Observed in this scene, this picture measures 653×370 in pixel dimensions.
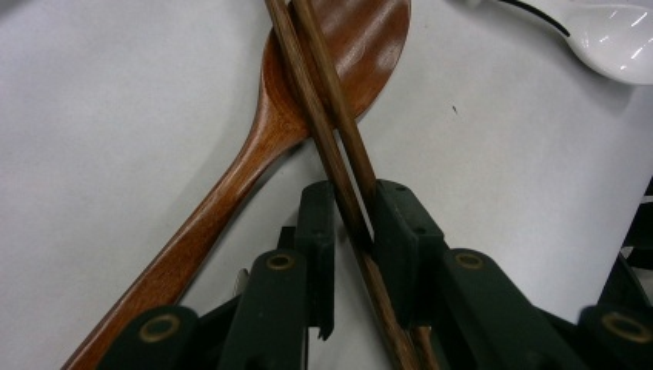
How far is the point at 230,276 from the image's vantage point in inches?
4.10

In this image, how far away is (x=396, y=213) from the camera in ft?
0.258

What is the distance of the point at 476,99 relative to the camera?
0.147m

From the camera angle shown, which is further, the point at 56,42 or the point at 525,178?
the point at 525,178

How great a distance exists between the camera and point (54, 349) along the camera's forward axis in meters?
0.087

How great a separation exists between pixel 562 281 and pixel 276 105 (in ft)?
0.508

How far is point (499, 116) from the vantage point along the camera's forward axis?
151 millimetres

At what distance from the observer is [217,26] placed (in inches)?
4.32

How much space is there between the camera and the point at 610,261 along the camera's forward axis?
0.170m

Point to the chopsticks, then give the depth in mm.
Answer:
(339, 165), 91 mm

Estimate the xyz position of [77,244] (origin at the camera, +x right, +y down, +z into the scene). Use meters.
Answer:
(-0.068, 0.016, 0.091)

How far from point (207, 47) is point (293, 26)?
30 millimetres

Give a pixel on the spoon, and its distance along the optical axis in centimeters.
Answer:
(254,162), 9.9 centimeters

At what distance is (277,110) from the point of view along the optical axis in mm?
102

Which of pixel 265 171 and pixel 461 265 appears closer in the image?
pixel 461 265

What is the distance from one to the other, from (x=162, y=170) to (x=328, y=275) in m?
0.062

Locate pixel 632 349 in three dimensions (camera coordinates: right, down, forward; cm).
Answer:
(4.7, 2.5, 5.1)

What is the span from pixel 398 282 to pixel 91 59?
105 mm
